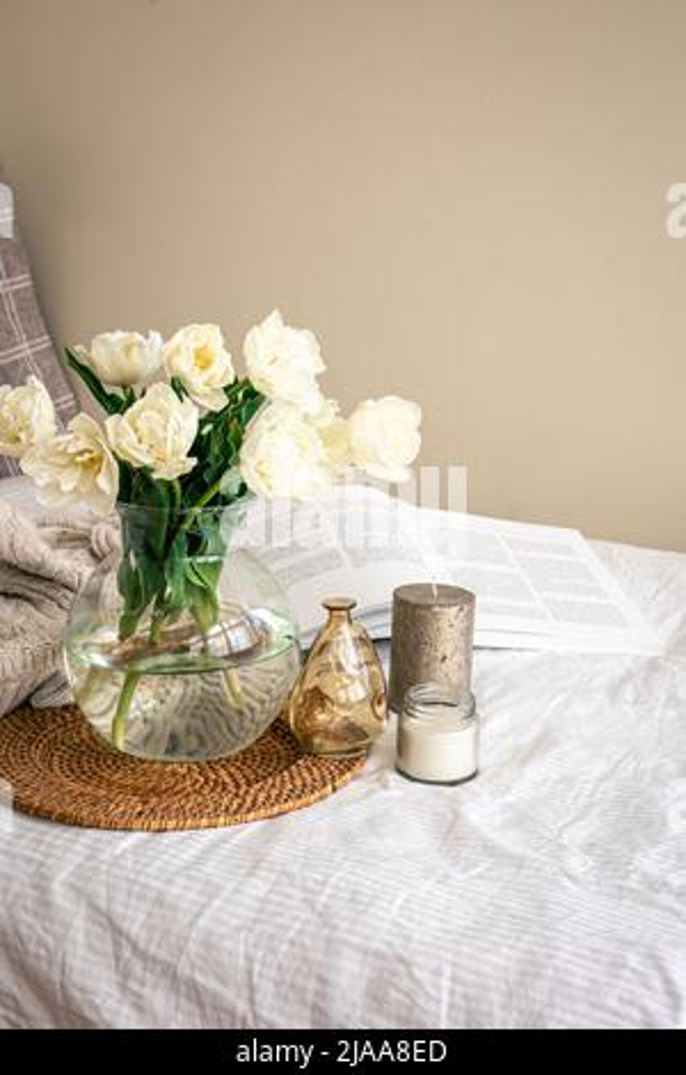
The camera is separated from the white tulip at (74, 467) by 1.23 metres.
The estimated depth of the round glass vase at (181, 639) from the camera is 1.29 metres.
The z-distance from the camera to the spot at pixel (195, 826) is 1.24 metres.
By my estimate, the glass candle holder is 1.31 metres from the camera.
The picture puts the small gold mercury glass vase at (339, 689) at a depth of 1.35 metres.
distance from the white tulip at (74, 467) to the small gold mercury glass vase at (339, 689) is roughly 0.27 metres
The spot at pixel (412, 870) lies at roughly 1.19 metres from the camera.
